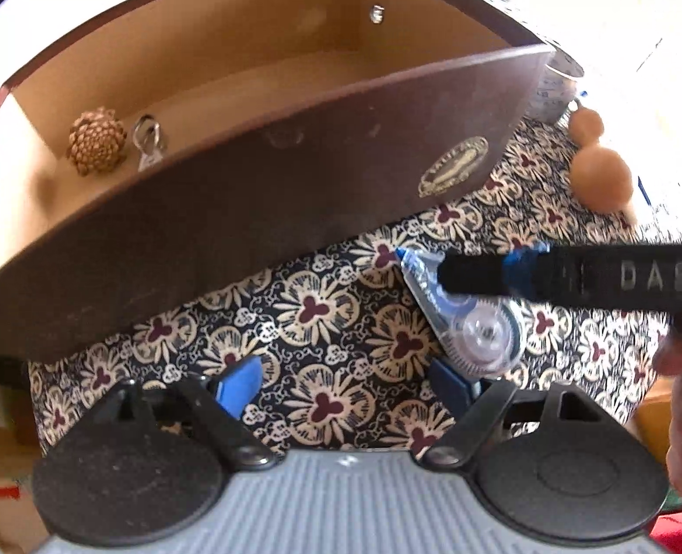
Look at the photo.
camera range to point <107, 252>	8.0 cm
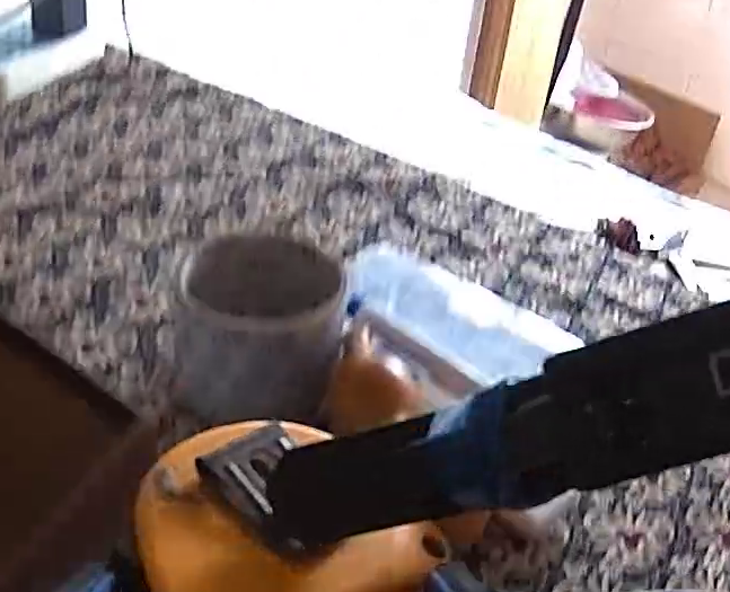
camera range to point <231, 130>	67.1 cm
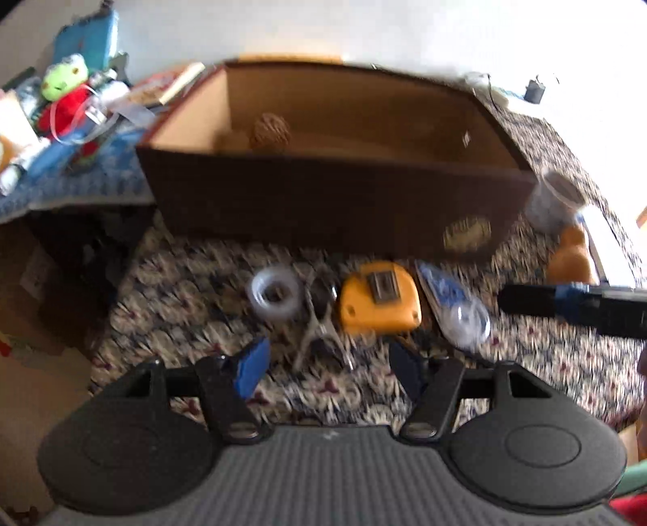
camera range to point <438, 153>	38.3 cm
